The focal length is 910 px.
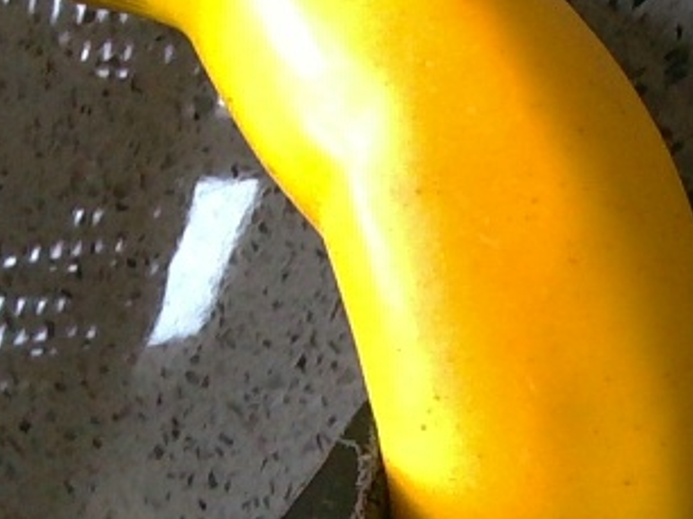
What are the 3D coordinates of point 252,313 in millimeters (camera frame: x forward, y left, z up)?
(140, 14, -8)

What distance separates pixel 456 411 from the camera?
3.09 inches

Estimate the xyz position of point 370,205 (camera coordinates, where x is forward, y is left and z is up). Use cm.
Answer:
(8.3, -0.2, 0.5)

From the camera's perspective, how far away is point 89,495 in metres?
0.16

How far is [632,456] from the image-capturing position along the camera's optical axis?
7.4cm

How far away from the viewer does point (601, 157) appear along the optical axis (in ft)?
0.26

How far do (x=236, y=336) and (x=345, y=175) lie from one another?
0.207ft

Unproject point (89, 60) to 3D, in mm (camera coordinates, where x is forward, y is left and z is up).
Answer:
(153, 41, 33)

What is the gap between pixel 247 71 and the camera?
0.306 ft

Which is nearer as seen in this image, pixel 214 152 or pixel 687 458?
pixel 687 458

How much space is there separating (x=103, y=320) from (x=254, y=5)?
80 millimetres

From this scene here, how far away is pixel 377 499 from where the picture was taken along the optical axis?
0.275 feet

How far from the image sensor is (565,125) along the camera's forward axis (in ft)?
0.26

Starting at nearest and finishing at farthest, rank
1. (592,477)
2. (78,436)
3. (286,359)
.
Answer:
(592,477)
(286,359)
(78,436)

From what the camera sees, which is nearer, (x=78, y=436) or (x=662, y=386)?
(x=662, y=386)

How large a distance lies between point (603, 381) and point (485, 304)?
0.039 feet

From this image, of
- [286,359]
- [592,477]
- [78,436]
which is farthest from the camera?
[78,436]

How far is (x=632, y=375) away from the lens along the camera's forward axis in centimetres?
7.5

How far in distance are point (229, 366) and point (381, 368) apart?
63 millimetres

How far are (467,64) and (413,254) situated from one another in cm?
1.8

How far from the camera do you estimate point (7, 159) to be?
0.539 ft

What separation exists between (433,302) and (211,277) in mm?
70

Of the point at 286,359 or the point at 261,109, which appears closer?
the point at 261,109
